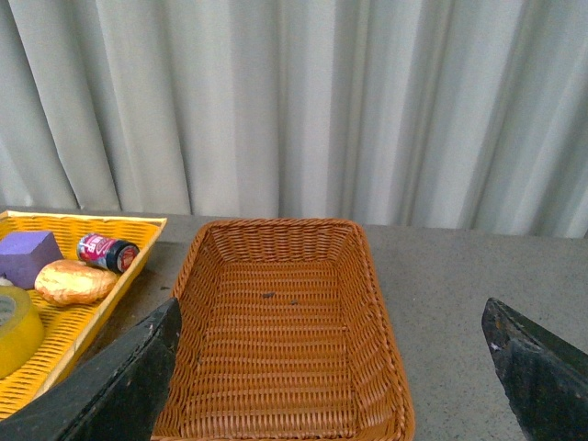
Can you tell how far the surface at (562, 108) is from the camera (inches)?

21.8 in

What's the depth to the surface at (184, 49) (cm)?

57.6 cm

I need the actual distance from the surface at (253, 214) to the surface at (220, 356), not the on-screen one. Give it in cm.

34.4 cm

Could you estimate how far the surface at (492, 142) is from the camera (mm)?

617 mm

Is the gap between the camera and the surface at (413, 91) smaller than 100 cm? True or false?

True

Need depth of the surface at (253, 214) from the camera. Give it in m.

0.711 m

